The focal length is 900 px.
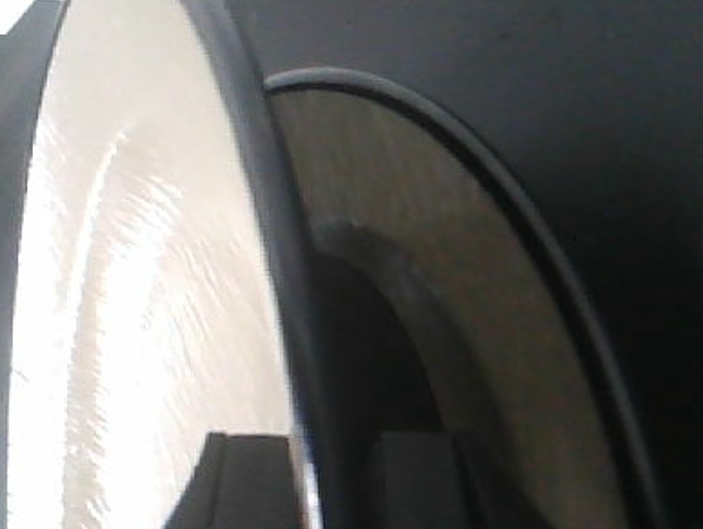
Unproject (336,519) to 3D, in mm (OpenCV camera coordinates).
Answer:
(-1, 24, 86)

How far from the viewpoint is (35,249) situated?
253 mm

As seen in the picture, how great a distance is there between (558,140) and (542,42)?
1.07 inches

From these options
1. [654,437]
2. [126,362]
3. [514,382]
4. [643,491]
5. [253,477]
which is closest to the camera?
[253,477]

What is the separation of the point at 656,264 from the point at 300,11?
0.181m

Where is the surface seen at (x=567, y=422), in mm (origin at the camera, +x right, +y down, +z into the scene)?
(36, 26, 150)

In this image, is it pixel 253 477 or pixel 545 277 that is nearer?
pixel 253 477

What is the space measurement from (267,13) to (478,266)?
0.683 ft

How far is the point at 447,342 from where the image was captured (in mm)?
176

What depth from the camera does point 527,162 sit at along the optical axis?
8.89 inches

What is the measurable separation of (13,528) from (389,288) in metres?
0.152

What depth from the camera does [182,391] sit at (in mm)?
216

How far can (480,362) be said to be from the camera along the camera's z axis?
168mm

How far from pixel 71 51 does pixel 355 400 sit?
9.9 centimetres

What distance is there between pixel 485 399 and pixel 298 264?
3.06 inches

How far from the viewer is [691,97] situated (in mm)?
191

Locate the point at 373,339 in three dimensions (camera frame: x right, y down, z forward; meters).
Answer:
(0.005, 0.016, 0.187)

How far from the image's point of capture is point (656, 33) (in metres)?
0.200

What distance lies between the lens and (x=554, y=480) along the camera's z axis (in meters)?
0.152

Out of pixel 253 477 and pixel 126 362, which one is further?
pixel 126 362

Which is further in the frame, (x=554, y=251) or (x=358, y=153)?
(x=358, y=153)

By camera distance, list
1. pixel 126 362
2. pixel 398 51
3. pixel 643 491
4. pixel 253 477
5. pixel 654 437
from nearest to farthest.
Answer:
1. pixel 253 477
2. pixel 643 491
3. pixel 654 437
4. pixel 126 362
5. pixel 398 51

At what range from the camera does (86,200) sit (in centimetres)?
22.8
